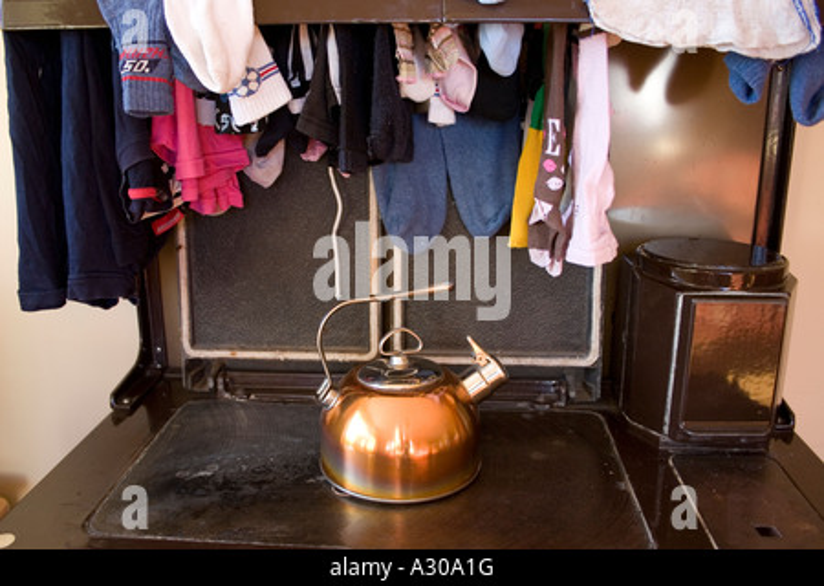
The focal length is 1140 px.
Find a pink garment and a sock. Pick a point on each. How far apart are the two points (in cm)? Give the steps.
Pink garment: at (592, 160), depth: about 140.8 cm
Sock: at (552, 163), depth: about 141.5 cm
Offset across the image: about 4.9 cm
Depth offset = 141.5 - 140.8 = 0.7 cm
Distance = sqrt(offset across the image^2 + depth offset^2) = sqrt(4.9^2 + 0.7^2) = 4.9 cm
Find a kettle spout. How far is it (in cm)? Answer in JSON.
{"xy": [482, 374], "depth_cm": 143.7}
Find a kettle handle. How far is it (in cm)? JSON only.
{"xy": [372, 299], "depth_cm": 142.1}
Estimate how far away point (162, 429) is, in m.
1.562
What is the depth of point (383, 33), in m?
1.410
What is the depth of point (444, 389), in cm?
139.0
